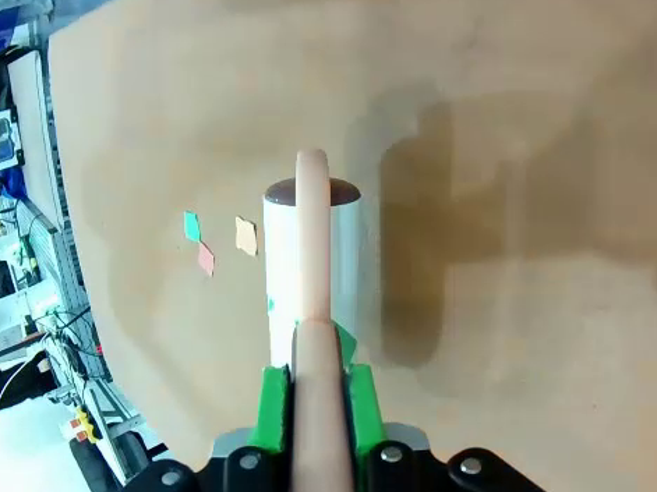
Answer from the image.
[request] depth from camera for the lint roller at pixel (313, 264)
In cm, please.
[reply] roughly 17.0 centimetres
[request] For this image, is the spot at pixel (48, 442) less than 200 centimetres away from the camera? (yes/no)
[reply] no
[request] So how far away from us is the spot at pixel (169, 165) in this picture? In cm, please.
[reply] roughly 39.9 centimetres
